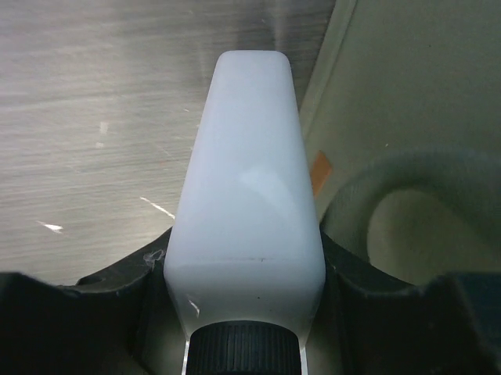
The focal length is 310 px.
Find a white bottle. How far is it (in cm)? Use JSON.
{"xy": [244, 258], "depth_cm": 8.3}
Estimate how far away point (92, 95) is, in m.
0.234
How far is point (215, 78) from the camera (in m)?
0.166
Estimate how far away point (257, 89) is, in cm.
15.0
